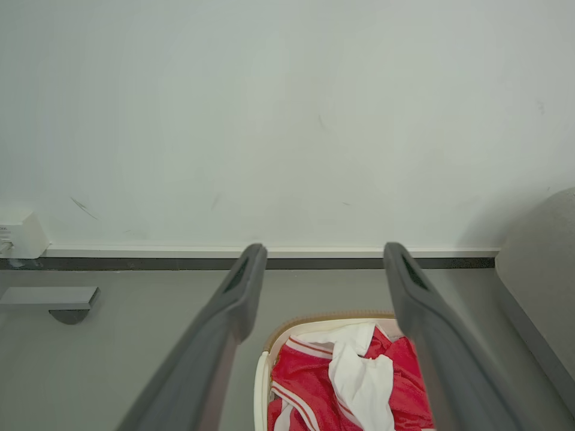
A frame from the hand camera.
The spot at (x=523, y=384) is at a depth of 19.7 in.
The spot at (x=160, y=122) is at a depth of 21.3 in.
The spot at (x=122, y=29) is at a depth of 18.2 in.
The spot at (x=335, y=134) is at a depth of 21.9 in.
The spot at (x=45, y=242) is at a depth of 26.5 in.
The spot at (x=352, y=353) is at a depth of 16.1 in.
